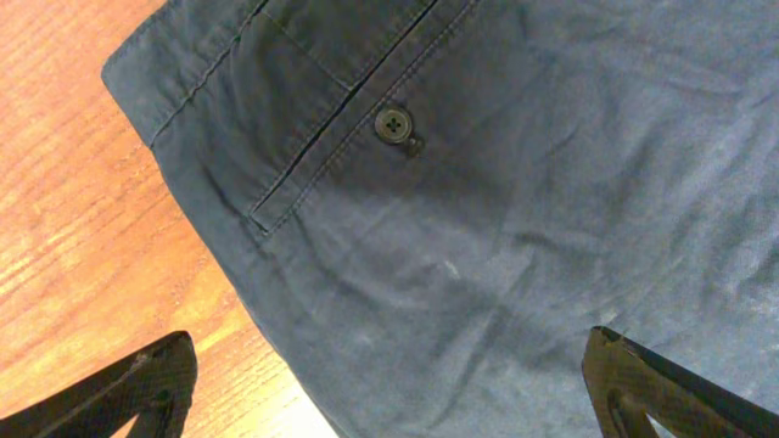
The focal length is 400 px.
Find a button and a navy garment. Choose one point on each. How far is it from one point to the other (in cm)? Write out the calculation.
Button: pixel (393, 127), depth ≈ 16.5 cm
Navy garment: pixel (429, 269), depth ≈ 16.7 cm
Difference across the image ≈ 6.1 cm
Depth difference = 16.7 − 16.5 = 0.2 cm
Distance = √(difference across the image² + depth difference²) = √(6.1² + 0.2²) = 6.1 cm
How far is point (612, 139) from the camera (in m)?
0.15
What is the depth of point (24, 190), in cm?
19.3
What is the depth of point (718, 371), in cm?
15.3
